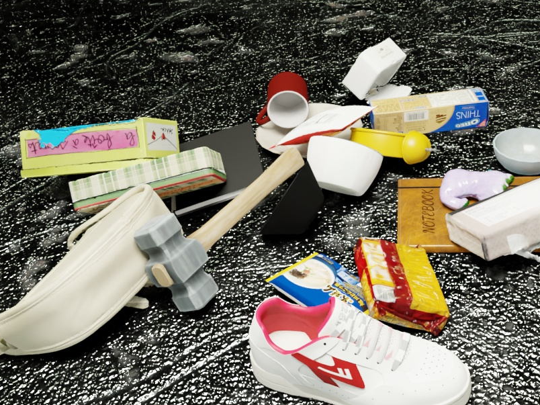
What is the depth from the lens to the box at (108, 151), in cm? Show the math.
Edge pixels: (21, 157), (179, 139)
True size parallel to the image plane ≈ 25.6 cm
Size in the image = √((179 − 21)² + (157 − 139)²) = 159 px
Focal length ≈ 620 px
Depth = focal length × true size / size in the image = 620 × 25.6 / 159 = 99.8 cm
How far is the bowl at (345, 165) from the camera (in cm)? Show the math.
Edge pixels: (306, 156), (378, 173)
True size parallel to the image plane ≈ 11.0 cm
Size in the image = √((378 − 306)² + (173 − 156)²) = 74 px
Depth = focal length × true size / size in the image = 620 × 11.0 / 74 = 92.2 cm
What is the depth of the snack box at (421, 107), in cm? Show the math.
Edge pixels: (369, 118), (488, 105)
True size parallel to the image plane ≈ 21.5 cm
Size in the image = √((488 − 369)² + (118 − 105)²) = 120 px
Depth = focal length × true size / size in the image = 620 × 21.5 / 120 = 111.1 cm
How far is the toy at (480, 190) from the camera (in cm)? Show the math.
Edge pixels: (441, 201), (512, 175)
True size parallel to the image plane ≈ 10.9 cm
Size in the image = √((512 − 441)² + (201 − 175)²) = 76 px
Depth = focal length × true size / size in the image = 620 × 10.9 / 76 = 88.9 cm
